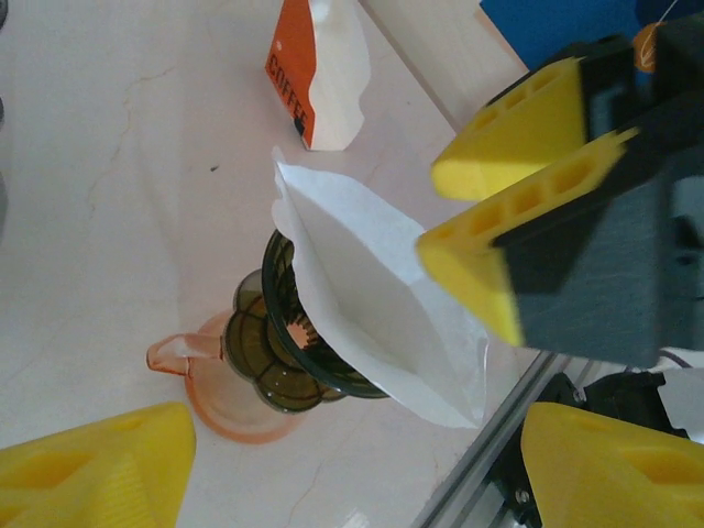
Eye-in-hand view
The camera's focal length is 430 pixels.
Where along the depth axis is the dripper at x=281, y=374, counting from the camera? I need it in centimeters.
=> 25.3 centimeters
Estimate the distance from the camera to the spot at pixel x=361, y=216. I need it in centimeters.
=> 17.6 centimeters
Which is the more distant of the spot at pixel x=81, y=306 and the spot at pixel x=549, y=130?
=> the spot at pixel x=81, y=306
